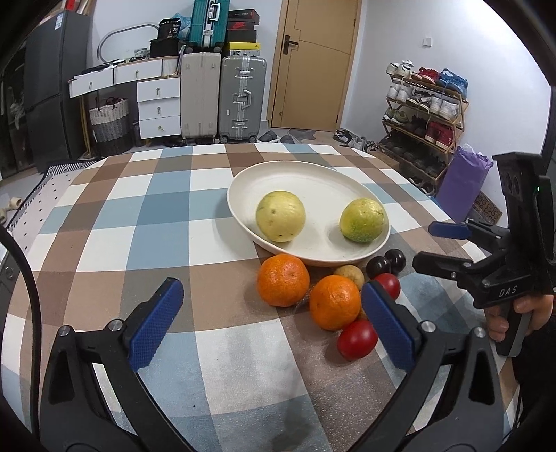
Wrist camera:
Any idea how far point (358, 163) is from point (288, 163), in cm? Approx. 22.0 centimetres.
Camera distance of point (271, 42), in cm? Approx. 178.6 centimetres.
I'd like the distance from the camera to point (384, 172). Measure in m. Approx. 0.433 metres.
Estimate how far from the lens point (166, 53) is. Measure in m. Approx. 1.199 metres.
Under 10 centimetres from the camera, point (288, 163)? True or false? False.
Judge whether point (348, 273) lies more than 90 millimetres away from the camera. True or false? True.
